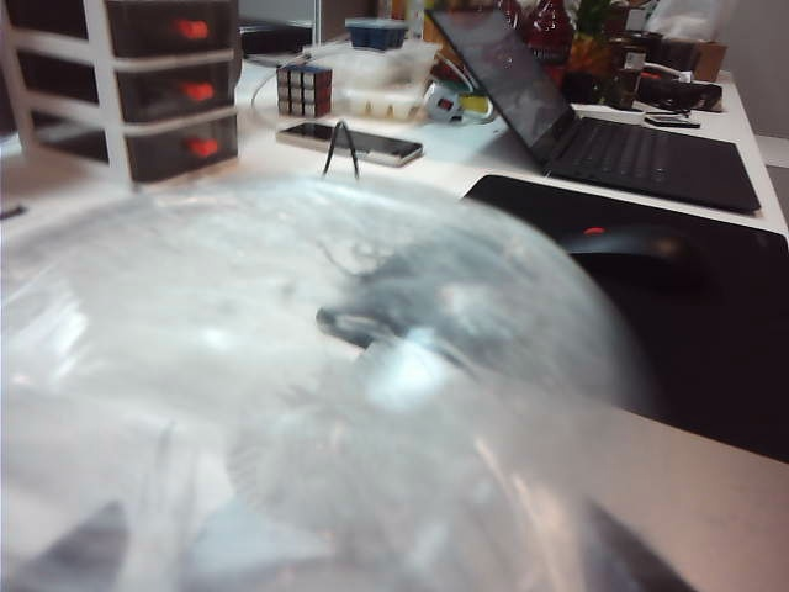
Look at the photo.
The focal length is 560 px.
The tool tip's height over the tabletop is 8.6cm.
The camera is 16.5cm above the tabletop.
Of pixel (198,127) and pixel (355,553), pixel (198,127) is higher.
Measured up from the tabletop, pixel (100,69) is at 9.6cm.
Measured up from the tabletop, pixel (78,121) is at 4.9cm.
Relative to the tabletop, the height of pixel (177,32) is 12.4cm.
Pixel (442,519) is 0.0cm above the tabletop.
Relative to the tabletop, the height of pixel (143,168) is 1.9cm.
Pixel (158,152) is 3.0cm above the tabletop.
